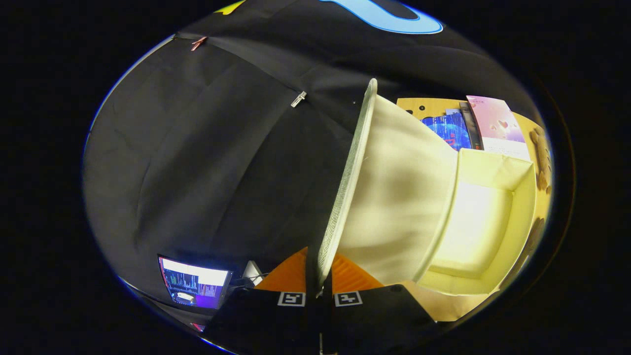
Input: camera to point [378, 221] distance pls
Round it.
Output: It's 0.15 meters away.
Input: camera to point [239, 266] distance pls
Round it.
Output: It's 0.66 meters away.
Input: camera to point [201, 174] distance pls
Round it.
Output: It's 0.53 meters away.
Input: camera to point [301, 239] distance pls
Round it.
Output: It's 0.85 meters away.
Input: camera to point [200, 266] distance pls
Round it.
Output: It's 0.45 meters away.
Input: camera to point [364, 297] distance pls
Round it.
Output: It's 0.06 meters away.
